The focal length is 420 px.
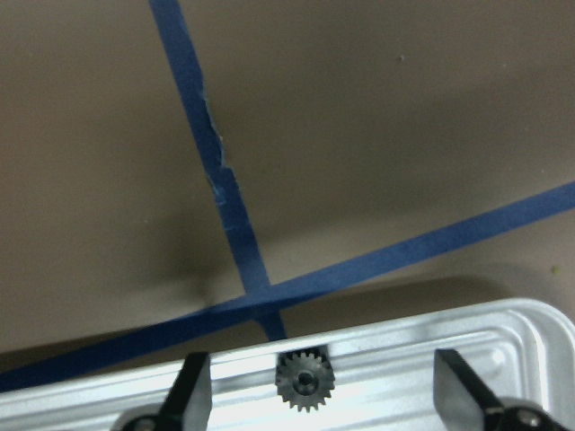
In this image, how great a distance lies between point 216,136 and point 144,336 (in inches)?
3.15

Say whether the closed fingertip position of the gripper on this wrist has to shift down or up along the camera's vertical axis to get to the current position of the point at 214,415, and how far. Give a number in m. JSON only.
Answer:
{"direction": "down", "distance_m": 0.019}

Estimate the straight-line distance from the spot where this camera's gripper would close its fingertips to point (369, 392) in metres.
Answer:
0.023

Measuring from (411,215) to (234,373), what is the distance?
90mm

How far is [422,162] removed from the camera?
15.8cm

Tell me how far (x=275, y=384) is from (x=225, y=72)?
114 millimetres

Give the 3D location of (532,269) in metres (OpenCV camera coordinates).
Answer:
(0.096, 0.021, 0.164)

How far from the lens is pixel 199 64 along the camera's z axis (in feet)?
0.492

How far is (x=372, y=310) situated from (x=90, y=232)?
110 millimetres

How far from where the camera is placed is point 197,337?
0.159 meters

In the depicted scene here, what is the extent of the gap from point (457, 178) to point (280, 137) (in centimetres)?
6.9

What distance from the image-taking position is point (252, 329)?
0.525 feet

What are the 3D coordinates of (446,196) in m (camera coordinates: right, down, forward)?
(0.060, -0.007, 0.159)

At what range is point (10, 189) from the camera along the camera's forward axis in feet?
0.493

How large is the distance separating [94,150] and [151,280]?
0.169 feet

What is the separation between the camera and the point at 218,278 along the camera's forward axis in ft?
0.516

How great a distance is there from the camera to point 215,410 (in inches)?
6.29

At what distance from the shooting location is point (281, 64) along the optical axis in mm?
151

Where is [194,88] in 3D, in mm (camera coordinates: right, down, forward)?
(-34, -46, 151)

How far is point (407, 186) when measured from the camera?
158mm

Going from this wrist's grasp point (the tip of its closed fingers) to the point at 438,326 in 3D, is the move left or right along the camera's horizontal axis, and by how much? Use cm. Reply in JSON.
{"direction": "right", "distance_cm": 4.6}

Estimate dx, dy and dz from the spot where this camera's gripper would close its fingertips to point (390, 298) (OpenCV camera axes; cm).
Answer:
(2.7, -2.5, 0.2)
